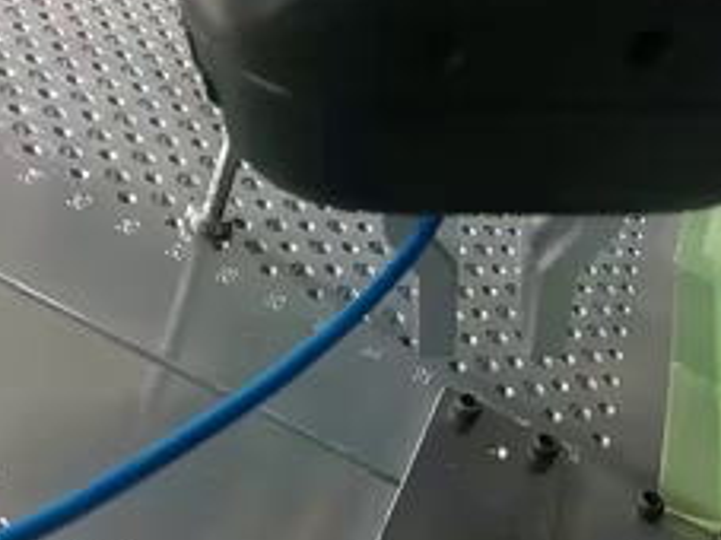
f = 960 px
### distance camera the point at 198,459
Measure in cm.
I'd say 28 centimetres.

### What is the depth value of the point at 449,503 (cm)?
The point at 449,503 sits about 29 centimetres away.

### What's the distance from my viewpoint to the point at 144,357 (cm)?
Approximately 31 centimetres.

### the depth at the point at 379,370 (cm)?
34 centimetres.

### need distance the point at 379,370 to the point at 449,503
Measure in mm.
I'd say 63 millimetres.

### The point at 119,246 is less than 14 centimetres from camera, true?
Nope.

